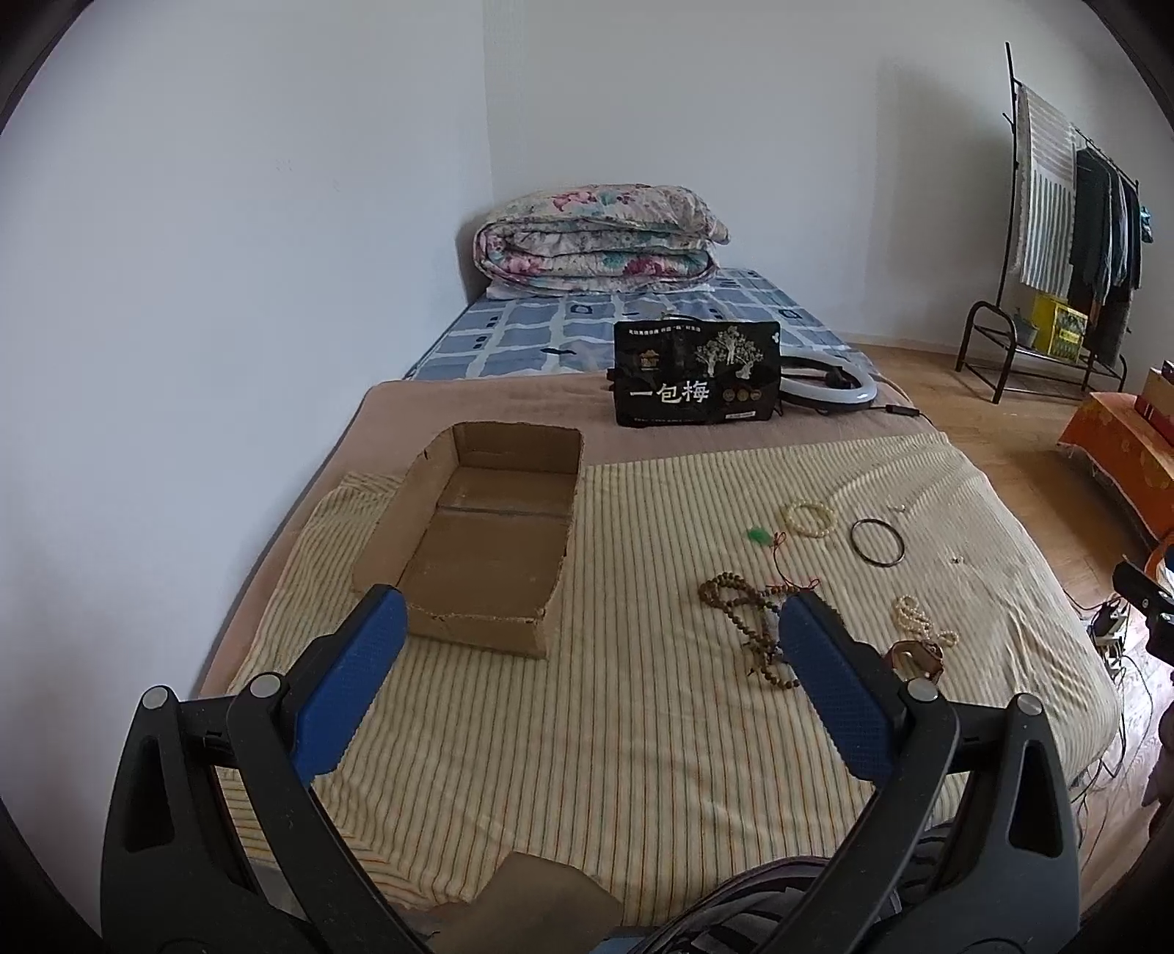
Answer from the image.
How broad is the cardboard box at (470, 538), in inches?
7.2 in
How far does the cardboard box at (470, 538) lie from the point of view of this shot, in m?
0.449 m
